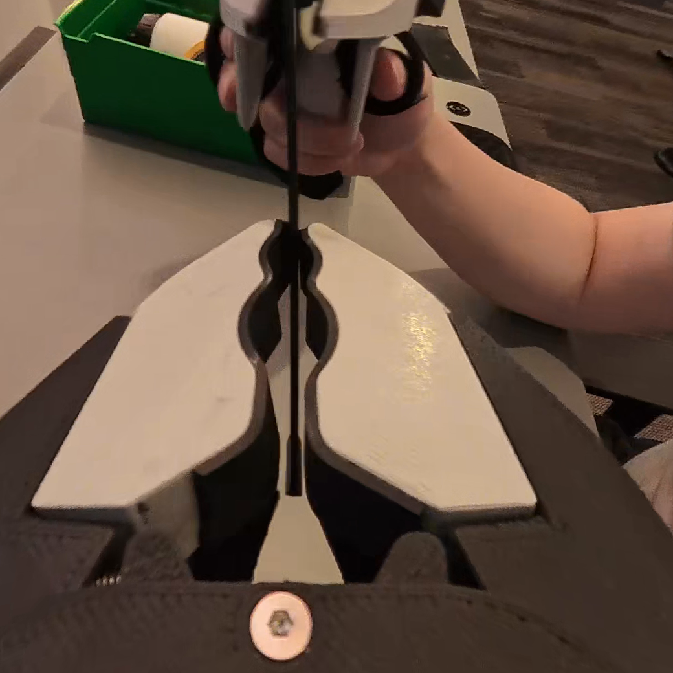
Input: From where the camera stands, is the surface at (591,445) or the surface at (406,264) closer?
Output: the surface at (591,445)
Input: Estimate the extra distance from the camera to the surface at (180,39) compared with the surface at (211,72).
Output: about 24.6cm
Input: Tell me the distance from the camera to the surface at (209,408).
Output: about 7.7cm
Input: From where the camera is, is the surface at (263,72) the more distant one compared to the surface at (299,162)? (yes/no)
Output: no
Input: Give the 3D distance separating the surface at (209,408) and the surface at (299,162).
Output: about 19.8cm
